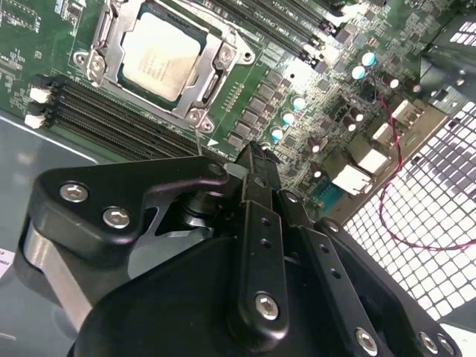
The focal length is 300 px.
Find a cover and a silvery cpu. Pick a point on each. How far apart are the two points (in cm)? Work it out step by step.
Cover: at (212, 67), depth ≈ 18.7 cm
Silvery cpu: at (160, 56), depth ≈ 18.2 cm
Difference across the image ≈ 3.2 cm
Depth difference = 18.7 − 18.2 = 0.5 cm
Distance = √(difference across the image² + depth difference²) = √(3.2² + 0.5²) = 3.2 cm
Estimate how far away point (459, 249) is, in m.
0.134
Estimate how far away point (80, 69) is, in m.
0.195
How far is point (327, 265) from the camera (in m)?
0.084
